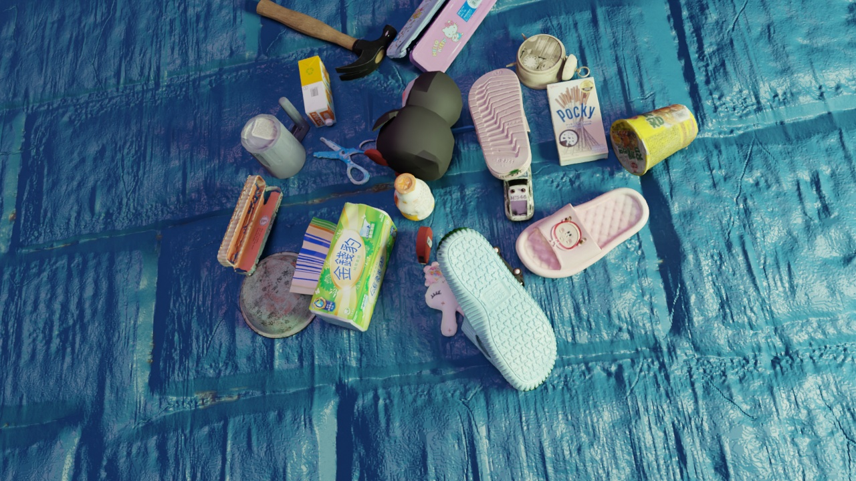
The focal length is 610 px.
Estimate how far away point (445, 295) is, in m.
0.986
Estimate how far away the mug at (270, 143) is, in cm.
112.3
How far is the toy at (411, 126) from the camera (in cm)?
103.6
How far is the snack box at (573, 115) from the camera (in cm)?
106.2
